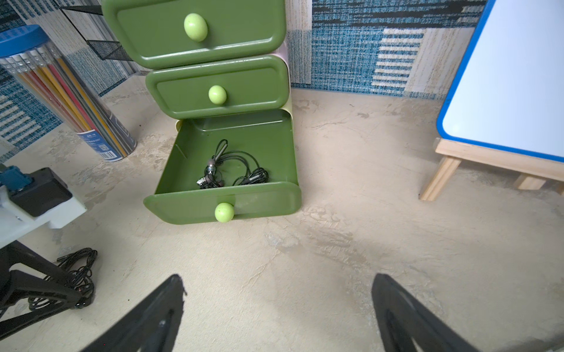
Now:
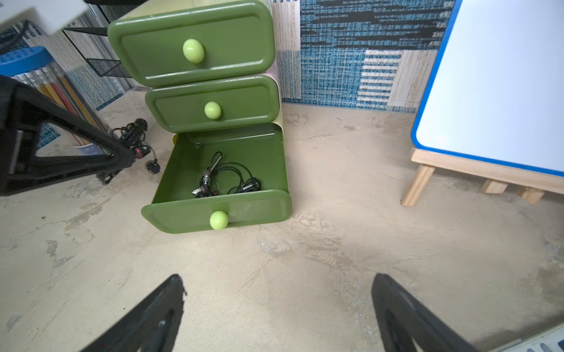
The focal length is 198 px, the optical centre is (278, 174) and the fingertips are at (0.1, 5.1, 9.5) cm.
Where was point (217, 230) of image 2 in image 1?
[222, 222]
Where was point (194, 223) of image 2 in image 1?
[198, 215]
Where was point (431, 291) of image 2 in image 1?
[452, 294]
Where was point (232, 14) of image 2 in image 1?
out of view
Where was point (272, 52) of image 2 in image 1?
[282, 30]
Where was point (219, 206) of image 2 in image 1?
[224, 198]
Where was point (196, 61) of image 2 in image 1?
[199, 39]
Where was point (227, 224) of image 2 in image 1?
[233, 217]
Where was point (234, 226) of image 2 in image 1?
[240, 218]
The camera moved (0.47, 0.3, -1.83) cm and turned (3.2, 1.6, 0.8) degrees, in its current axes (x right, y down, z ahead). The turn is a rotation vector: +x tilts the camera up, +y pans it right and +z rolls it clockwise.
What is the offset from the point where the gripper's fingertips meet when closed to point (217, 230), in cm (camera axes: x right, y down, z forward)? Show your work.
In image 1: (222, 222)
Lens distortion: small
Corrected for the turn = (222, 222) rotated by (-3.2, -1.6, -0.8) degrees = (216, 235)
Shift in y = 235 - 230 = 5 px, too small to triangulate
Depth by eye ≈ 26.9 cm
Right of the camera ≈ -8.4 cm
Down from the camera ≈ 7.1 cm
From the fingertips = (right, down, depth) - fingertips = (-8.4, 7.1, 26.9) - (0.1, 5.1, 9.5) = (-8.5, 2.0, 17.4) cm
Would the fingertips close on that exact spot? no
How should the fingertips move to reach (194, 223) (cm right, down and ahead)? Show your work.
In image 1: (198, 215)
Lens distortion: small
Corrected for the turn = (198, 215) rotated by (-3.2, -1.6, -0.8) degrees = (191, 228)
Shift in y = 228 - 223 = 5 px, too small to triangulate
Depth by eye ≈ 28.8 cm
Right of the camera ≈ -12.3 cm
Down from the camera ≈ 6.7 cm
From the fingertips = (right, down, depth) - fingertips = (-12.3, 6.7, 28.8) - (0.1, 5.1, 9.5) = (-12.4, 1.6, 19.3) cm
Would the fingertips close on that exact spot? no
